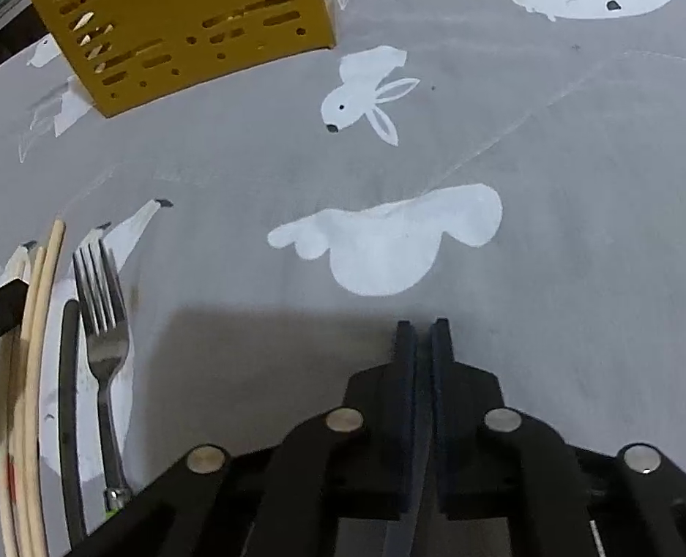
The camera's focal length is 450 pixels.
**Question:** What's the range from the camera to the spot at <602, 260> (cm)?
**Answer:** Estimated at 12.1 cm.

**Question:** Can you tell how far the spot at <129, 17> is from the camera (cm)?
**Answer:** 18.3 cm from the camera.

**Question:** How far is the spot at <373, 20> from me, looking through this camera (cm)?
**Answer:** 20.8 cm from the camera.

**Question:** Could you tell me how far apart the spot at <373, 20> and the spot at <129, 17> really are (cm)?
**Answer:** 13.1 cm or so.

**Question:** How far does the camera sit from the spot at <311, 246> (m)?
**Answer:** About 0.152 m from the camera.

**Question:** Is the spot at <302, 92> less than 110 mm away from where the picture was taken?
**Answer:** no

